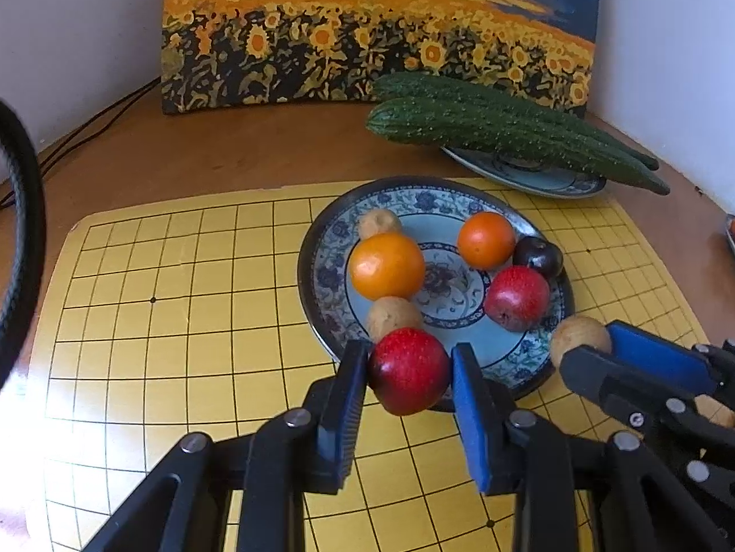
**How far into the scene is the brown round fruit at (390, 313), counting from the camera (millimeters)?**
143 mm.

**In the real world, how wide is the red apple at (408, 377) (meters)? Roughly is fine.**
Just about 0.03 m.

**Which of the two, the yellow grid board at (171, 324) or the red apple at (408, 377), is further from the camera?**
the yellow grid board

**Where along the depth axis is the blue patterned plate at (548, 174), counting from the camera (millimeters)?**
Somewhere near 284 mm.

